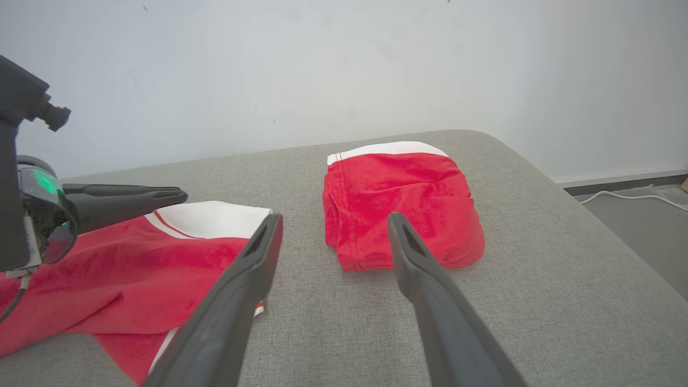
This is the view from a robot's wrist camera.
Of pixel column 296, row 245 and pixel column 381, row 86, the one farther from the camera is pixel column 381, row 86.
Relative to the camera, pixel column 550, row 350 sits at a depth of nineteen centimetres.
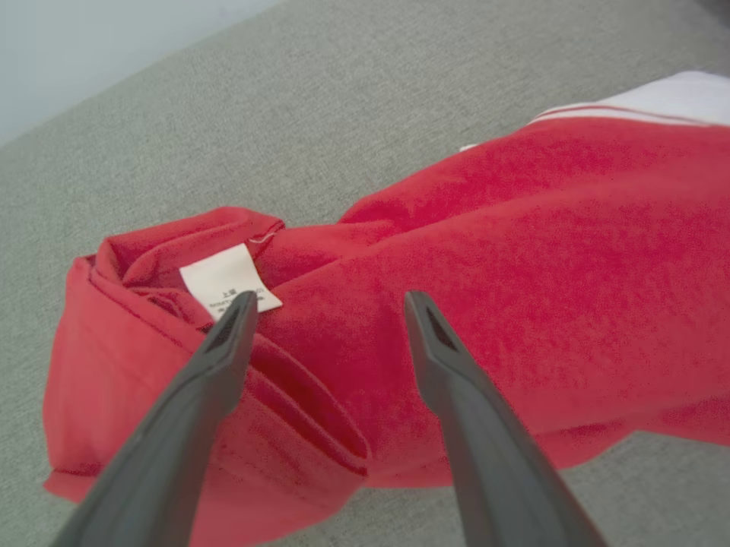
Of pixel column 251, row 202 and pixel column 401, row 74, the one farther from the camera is pixel column 401, row 74.
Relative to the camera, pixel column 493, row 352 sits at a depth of twelve centimetres.
